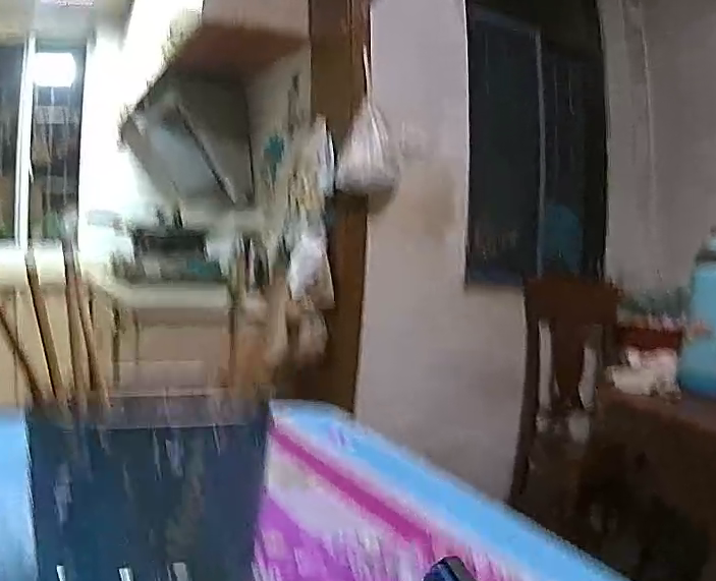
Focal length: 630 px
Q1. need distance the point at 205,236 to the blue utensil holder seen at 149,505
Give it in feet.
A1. ~7.2 feet.

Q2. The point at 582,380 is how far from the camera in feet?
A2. ~6.9 feet.

